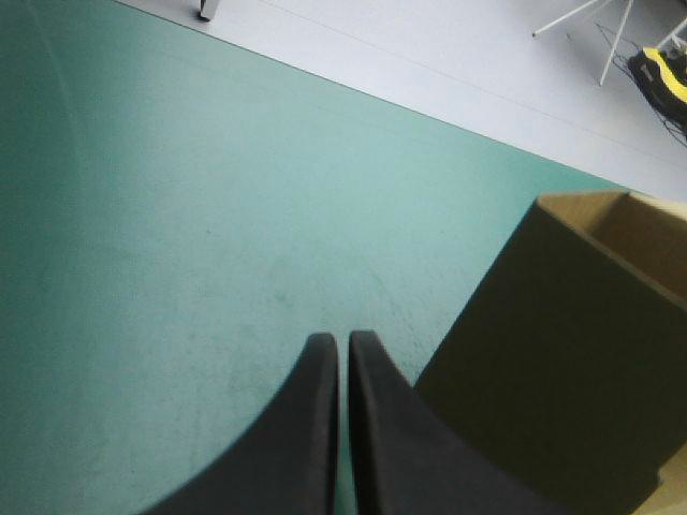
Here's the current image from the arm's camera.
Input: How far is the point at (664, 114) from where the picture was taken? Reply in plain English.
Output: The point at (664, 114) lies at roughly 316 centimeters from the camera.
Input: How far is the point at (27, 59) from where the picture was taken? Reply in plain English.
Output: The point at (27, 59) lies at roughly 40 centimeters from the camera.
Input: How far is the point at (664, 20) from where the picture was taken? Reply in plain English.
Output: The point at (664, 20) lies at roughly 402 centimeters from the camera.
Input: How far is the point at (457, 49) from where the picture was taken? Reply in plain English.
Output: The point at (457, 49) lies at roughly 251 centimeters from the camera.
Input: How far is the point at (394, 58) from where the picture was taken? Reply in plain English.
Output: The point at (394, 58) lies at roughly 219 centimeters from the camera.
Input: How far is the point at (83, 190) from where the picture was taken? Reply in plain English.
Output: The point at (83, 190) lies at roughly 35 centimeters from the camera.
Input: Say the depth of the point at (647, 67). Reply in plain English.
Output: Looking through the camera, the point at (647, 67) is about 323 centimeters away.
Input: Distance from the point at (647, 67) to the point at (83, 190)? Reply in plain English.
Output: Taking depth into account, the point at (83, 190) and the point at (647, 67) are 365 centimeters apart.
